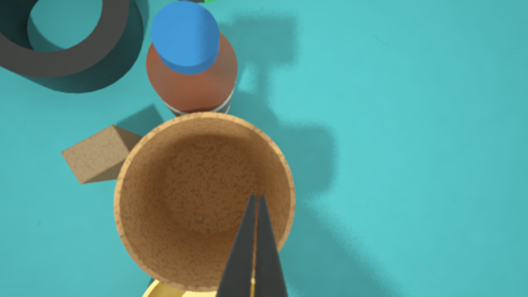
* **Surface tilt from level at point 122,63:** 90°
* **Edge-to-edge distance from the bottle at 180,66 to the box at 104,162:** 3.3 cm
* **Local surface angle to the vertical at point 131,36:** 0°
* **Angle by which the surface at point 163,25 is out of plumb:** 90°
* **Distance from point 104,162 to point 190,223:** 10.6 cm
